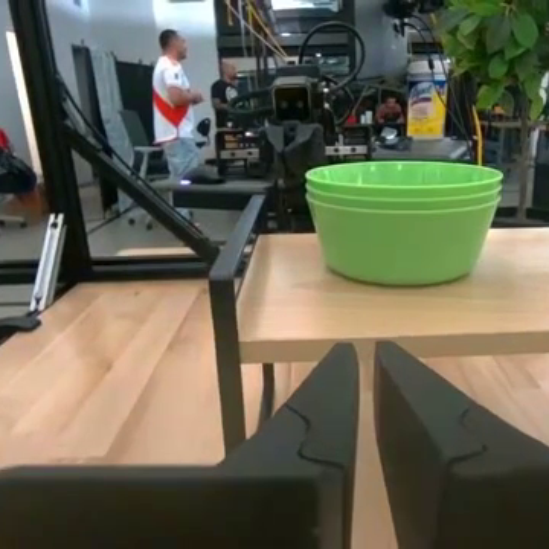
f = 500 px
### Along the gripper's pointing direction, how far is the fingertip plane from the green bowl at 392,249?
16.3 centimetres.

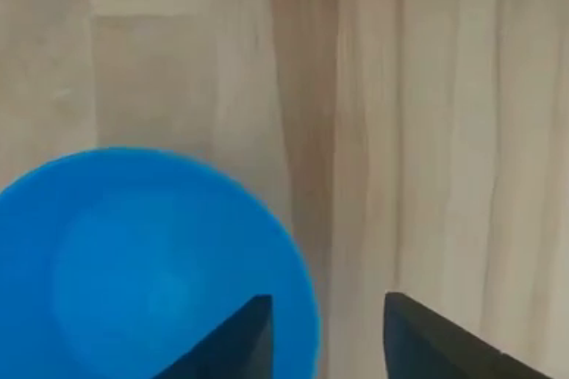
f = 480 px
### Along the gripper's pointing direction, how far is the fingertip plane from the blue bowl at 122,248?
8.1 centimetres.

